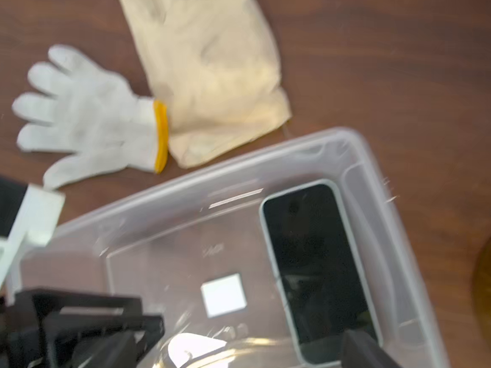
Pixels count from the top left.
### Relative to the gripper's current aim, how far over and up or down is the cream glove seen at 204,46?
Left: 1.7cm; up: 7.7cm

### Question for the scene: gripper goes 16cm ahead in its facing direction — is the white knit glove seen at 84,116 still beyond it?
Yes

### Please state the horizontal and vertical adjustment that aligns the gripper's axis with the white knit glove seen at 84,116.
Left: 16.0cm; up: 0.7cm

### How far must the end effector move forward until its tips are level with the cream glove seen at 204,46?
26.3cm

